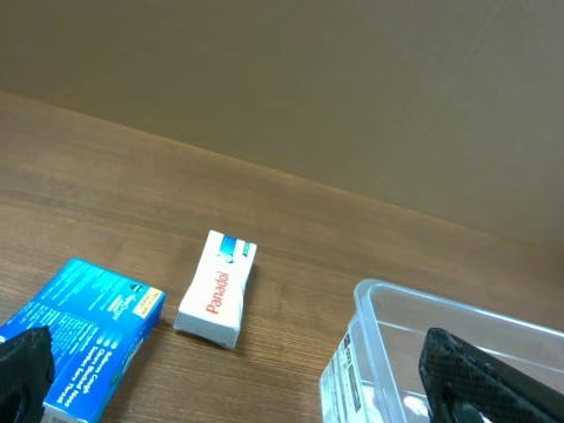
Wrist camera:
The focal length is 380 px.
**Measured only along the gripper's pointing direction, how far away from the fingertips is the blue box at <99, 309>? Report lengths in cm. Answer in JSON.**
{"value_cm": 13.3}

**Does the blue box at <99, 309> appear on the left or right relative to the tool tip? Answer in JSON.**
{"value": "left"}

